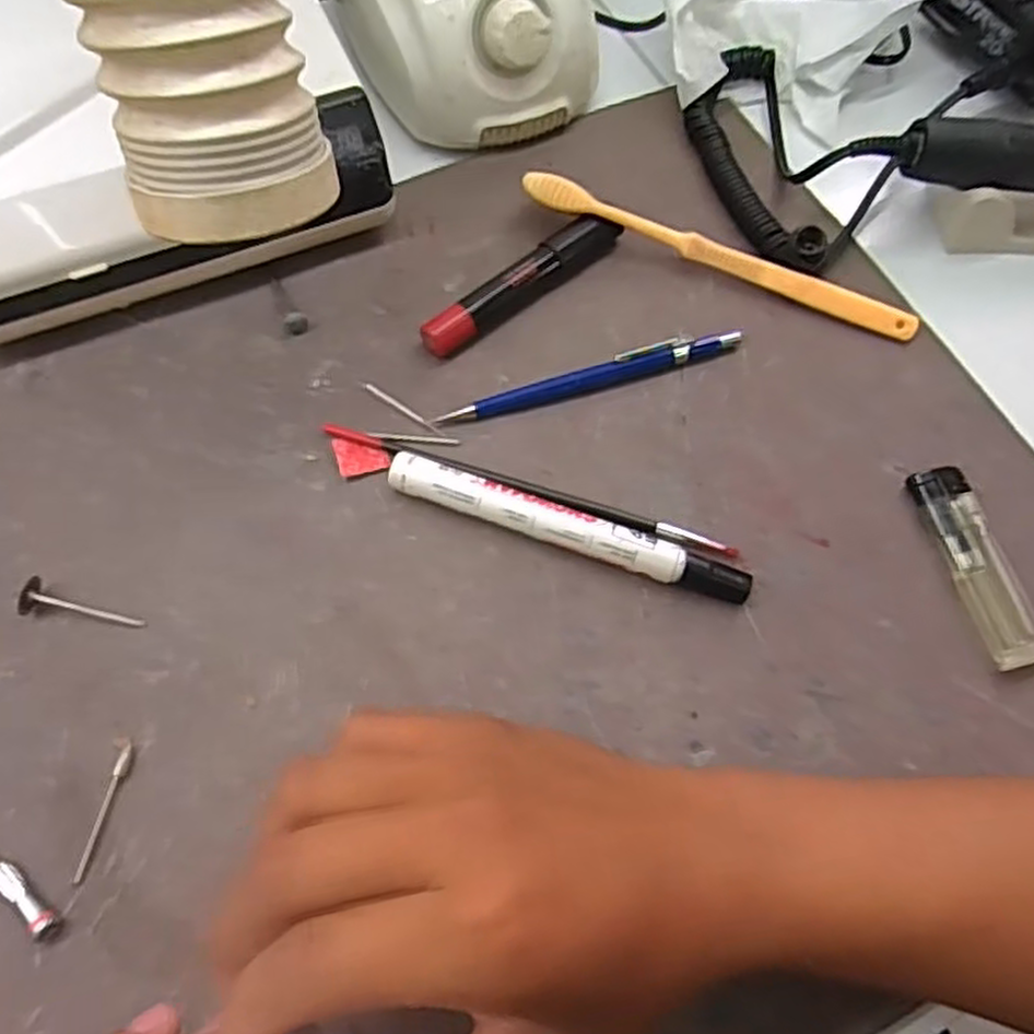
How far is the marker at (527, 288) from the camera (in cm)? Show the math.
Edges: (425, 350), (611, 222)
Real size across the view ~ 10.0 cm
Size in pixels = sqrt((611 - 425)**2 + (350 - 222)**2) = 226 px
Focal length ~ 830 px
Depth = focal length * real size / size in pixels = 830 * 10.0 / 226 = 36.7 cm
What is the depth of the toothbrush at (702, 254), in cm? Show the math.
Edges: (522, 179), (918, 332)
Real size across the view ~ 18.9 cm
Size in pixels = sqrt((918 - 522)**2 + (332 - 179)**2) = 425 px
Depth = focal length * real size / size in pixels = 830 * 18.9 / 425 = 36.9 cm
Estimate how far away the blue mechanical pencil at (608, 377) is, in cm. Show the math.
Edges: (437, 423), (742, 335)
Real size across the view ~ 13.5 cm
Size in pixels = sqrt((742 - 437)**2 + (423 - 335)**2) = 317 px
Depth = focal length * real size / size in pixels = 830 * 13.5 / 317 = 35.3 cm
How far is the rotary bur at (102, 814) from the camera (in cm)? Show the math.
Edges: (132, 741), (74, 887)
Real size across the view ~ 5.3 cm
Size in pixels = sqrt((132 - 74)**2 + (887 - 741)**2) = 157 px
Depth = focal length * real size / size in pixels = 830 * 5.3 / 157 = 28.0 cm
